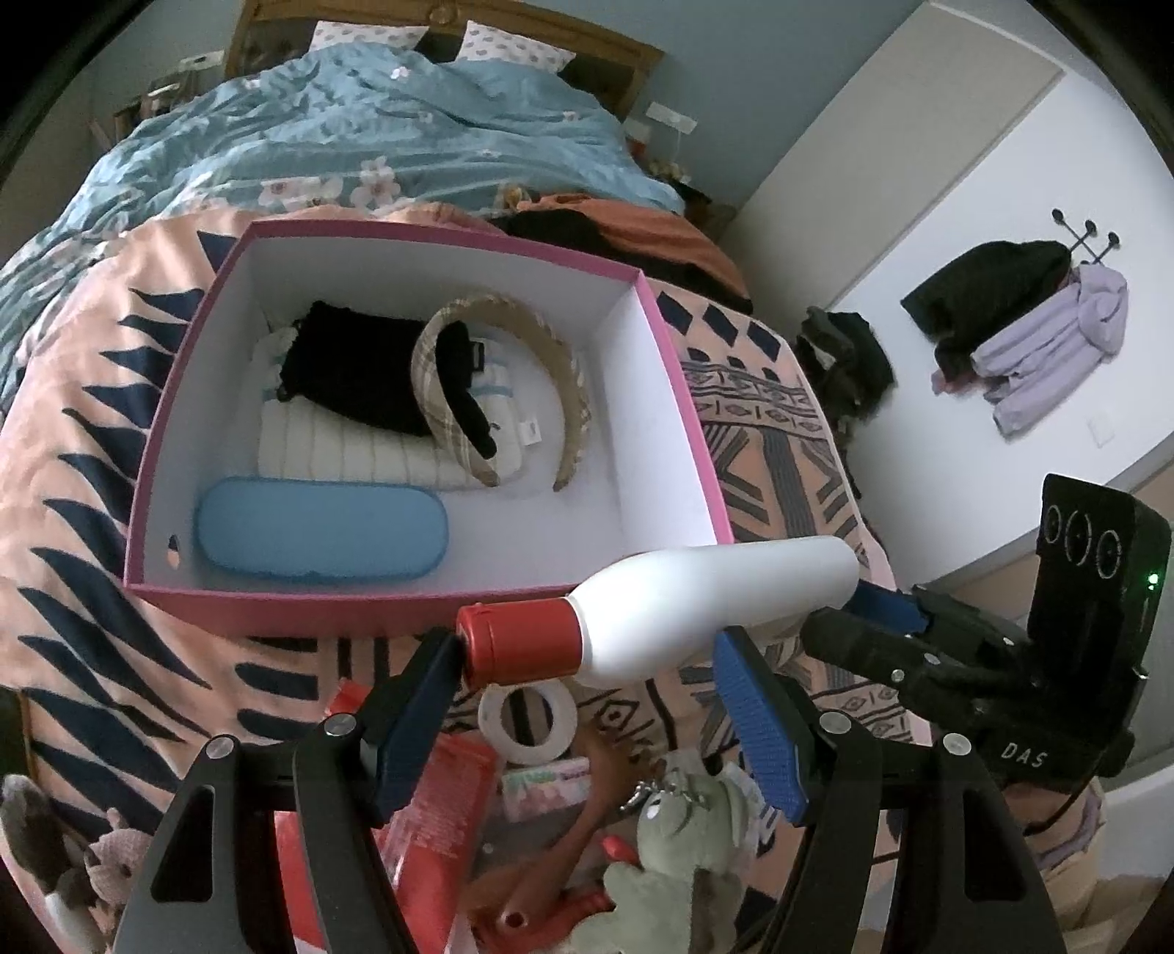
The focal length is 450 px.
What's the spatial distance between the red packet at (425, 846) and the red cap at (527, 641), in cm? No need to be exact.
About 14 cm.
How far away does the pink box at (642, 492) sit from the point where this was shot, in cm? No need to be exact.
The camera is 30 cm from the pink box at (642, 492).
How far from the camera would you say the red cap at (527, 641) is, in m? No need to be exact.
It's 0.11 m away.
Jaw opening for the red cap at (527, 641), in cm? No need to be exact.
Just about 2 cm.
